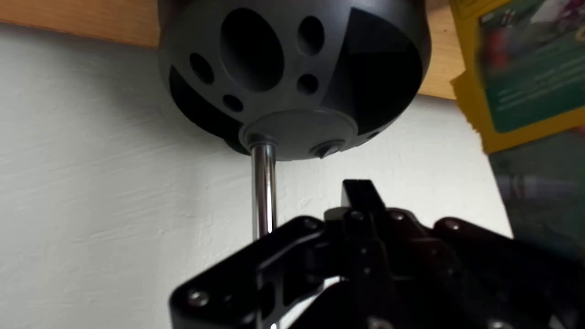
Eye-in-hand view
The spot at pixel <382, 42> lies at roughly 17.7 centimetres from the camera.
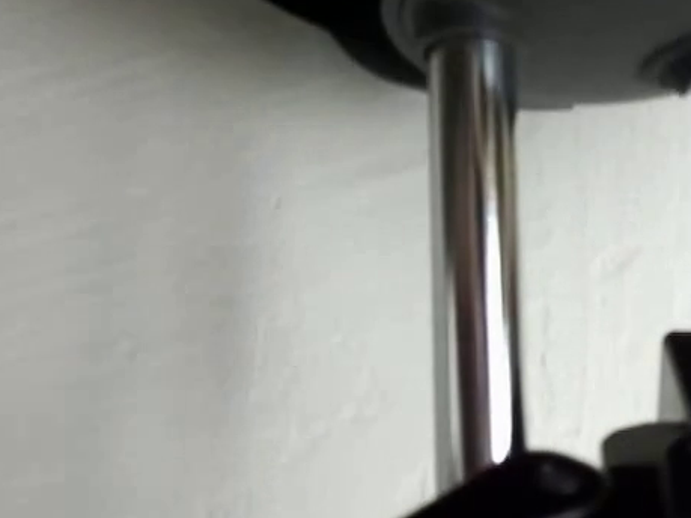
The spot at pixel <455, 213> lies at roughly 16.5 centimetres from the camera.
